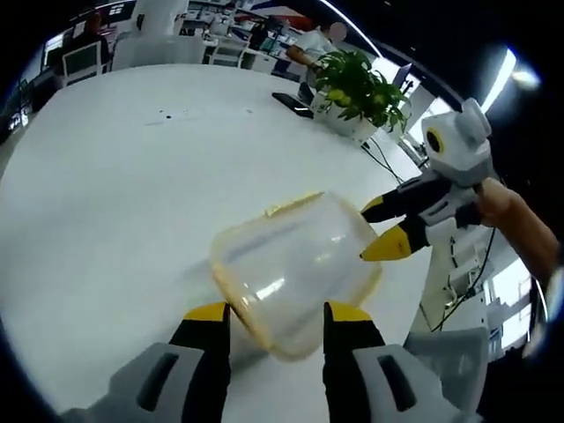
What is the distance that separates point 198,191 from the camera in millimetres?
222

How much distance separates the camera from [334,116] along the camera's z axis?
1.909 ft

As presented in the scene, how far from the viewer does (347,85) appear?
1.563 feet

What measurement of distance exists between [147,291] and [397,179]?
843 mm

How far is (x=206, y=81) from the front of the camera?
0.460 m

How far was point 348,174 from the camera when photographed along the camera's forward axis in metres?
0.434

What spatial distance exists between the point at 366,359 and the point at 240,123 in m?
0.419

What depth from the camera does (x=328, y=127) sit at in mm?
600

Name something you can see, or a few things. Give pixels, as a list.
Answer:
- white counter (106,194)
- clear container (295,269)

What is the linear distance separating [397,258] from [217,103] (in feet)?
1.573

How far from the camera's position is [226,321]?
0.086m

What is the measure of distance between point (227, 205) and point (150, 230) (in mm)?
102

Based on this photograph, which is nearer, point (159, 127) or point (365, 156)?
point (159, 127)

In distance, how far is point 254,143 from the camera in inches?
13.26

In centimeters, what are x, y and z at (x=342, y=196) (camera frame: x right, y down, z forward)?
(12.7, -4.3, 36.1)

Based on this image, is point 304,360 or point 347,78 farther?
point 347,78

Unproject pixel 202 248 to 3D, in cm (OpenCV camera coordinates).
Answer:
(-8.2, 3.3, 18.4)

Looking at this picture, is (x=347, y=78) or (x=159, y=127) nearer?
(x=159, y=127)
